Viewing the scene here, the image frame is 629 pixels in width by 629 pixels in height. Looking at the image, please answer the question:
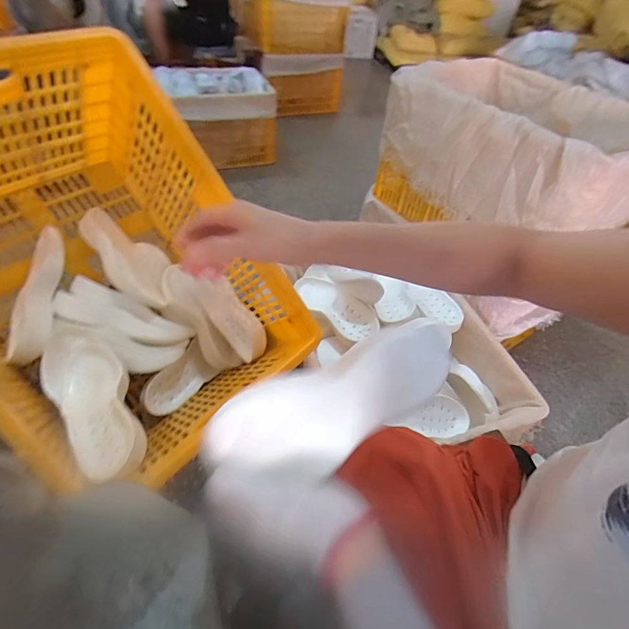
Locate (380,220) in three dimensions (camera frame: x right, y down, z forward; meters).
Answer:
(0.247, -0.350, 1.325)

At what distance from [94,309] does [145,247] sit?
219mm

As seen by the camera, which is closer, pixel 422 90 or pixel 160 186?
pixel 160 186

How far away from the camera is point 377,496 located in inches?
16.48

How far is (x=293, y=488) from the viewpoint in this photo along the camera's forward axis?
352 mm

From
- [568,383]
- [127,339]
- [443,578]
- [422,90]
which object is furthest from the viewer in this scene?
[568,383]

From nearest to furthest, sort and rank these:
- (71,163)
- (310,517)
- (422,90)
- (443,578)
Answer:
(310,517) < (443,578) < (71,163) < (422,90)

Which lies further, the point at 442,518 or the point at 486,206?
the point at 486,206

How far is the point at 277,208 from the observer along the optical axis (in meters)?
2.031

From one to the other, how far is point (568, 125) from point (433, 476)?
3.957 feet

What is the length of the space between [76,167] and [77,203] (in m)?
0.088

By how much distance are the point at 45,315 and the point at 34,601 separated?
0.502 meters

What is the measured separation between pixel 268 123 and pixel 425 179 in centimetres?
150.9

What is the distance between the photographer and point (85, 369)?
710 millimetres

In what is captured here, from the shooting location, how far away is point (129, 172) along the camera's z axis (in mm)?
915

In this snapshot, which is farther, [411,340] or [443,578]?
[411,340]

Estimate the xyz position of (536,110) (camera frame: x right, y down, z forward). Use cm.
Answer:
(74.2, -68.0, 118.0)

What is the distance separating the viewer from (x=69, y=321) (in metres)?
0.759

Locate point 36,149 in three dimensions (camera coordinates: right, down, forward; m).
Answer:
(-0.592, -0.353, 0.771)

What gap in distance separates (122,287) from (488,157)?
2.966ft

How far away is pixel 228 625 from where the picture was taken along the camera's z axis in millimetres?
813

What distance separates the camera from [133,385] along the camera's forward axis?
2.964 feet

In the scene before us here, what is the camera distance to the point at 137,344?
2.592ft
